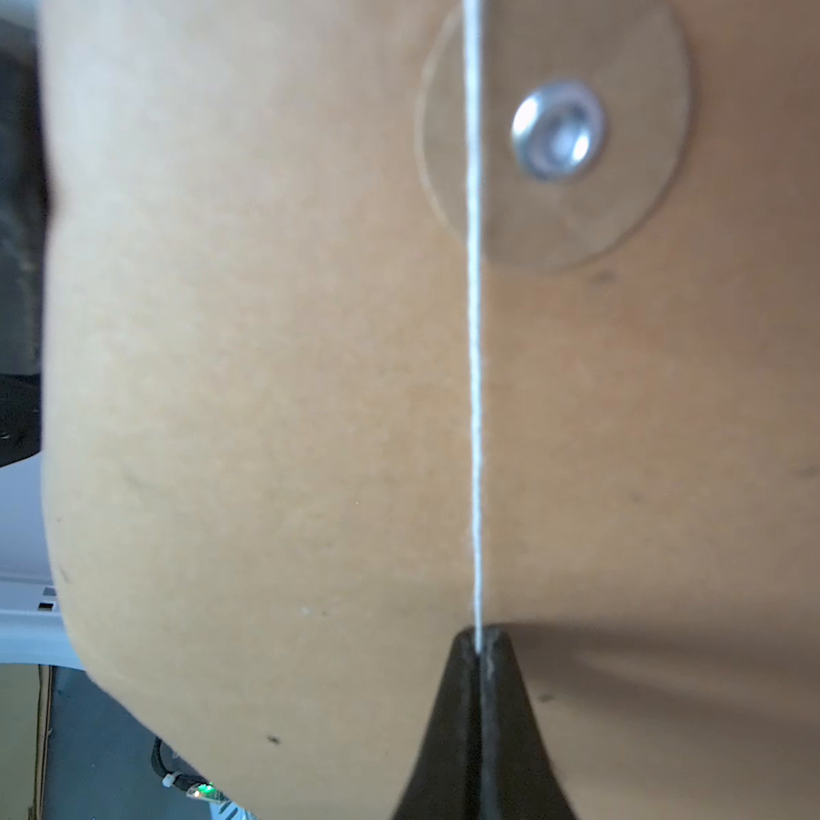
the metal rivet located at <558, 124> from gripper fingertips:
9 centimeters
